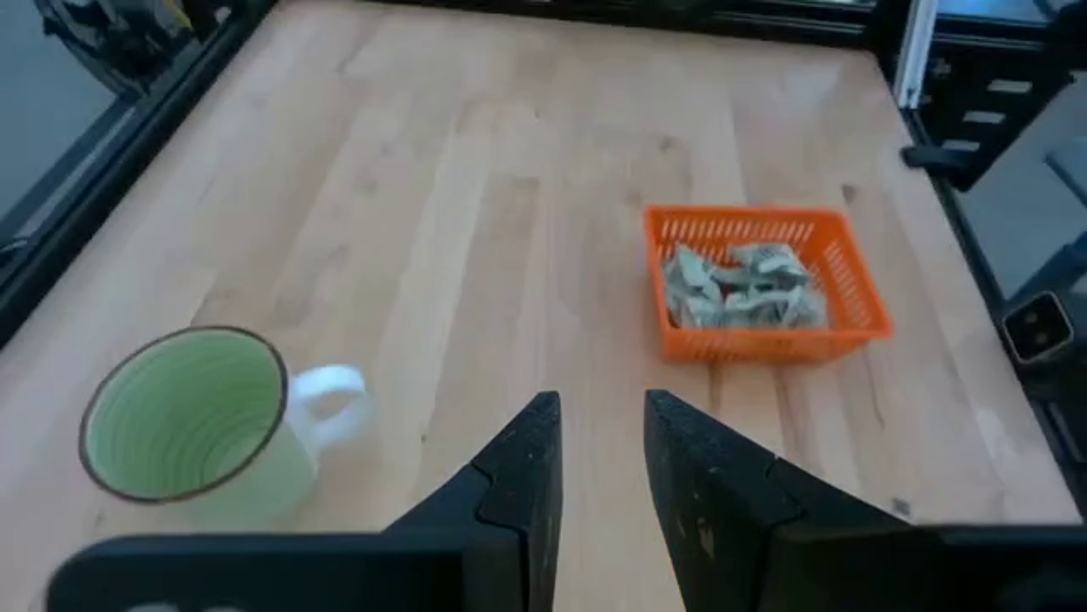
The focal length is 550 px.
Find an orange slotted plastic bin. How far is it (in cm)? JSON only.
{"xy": [710, 228], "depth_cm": 41.9}
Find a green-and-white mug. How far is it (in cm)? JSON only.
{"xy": [206, 439], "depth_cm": 29.7}
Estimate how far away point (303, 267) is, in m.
0.432
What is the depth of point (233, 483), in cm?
24.3
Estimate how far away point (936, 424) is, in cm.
37.9
